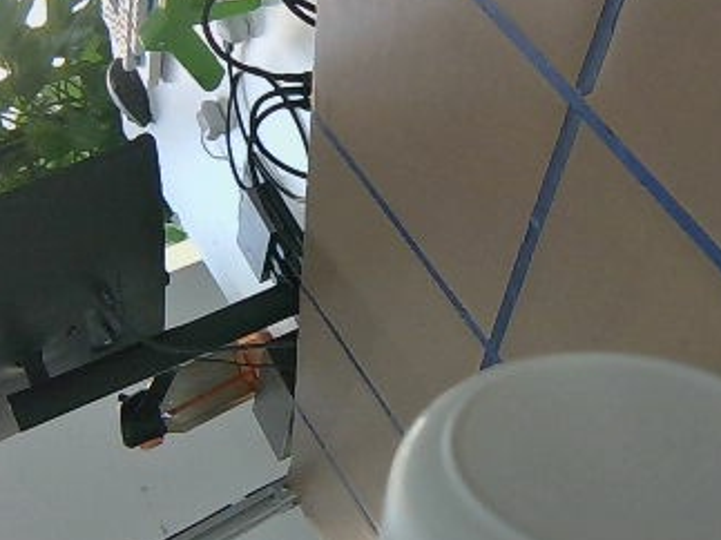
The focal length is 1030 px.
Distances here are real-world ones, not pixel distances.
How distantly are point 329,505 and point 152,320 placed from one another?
302 mm

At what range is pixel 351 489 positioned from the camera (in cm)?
115.1

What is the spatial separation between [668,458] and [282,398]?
1153 mm

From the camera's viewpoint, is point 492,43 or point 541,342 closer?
point 492,43

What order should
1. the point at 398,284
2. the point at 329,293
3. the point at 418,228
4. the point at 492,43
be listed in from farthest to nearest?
1. the point at 329,293
2. the point at 398,284
3. the point at 418,228
4. the point at 492,43

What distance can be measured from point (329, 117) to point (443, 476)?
0.663m

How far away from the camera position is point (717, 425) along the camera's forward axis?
0.124 metres

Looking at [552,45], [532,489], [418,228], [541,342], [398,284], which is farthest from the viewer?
[398,284]

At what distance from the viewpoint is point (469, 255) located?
65.8 centimetres

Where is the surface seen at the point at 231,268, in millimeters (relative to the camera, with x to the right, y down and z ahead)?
(-175, -3, 1461)

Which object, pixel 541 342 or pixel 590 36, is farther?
pixel 541 342

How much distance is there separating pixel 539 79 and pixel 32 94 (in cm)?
250.3

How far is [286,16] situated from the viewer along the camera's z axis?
91.5cm

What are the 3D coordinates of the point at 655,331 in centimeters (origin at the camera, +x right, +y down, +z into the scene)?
(14.7, 3.2, 50.8)

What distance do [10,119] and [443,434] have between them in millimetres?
2881

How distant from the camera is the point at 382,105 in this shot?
677mm

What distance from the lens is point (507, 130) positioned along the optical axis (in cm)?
55.2

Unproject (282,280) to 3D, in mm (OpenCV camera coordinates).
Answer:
(-89, 11, 1230)

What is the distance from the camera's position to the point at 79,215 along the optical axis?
0.996 meters

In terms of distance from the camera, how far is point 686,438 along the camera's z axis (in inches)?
4.84

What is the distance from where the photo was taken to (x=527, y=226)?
578 mm

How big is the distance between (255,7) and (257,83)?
0.122m
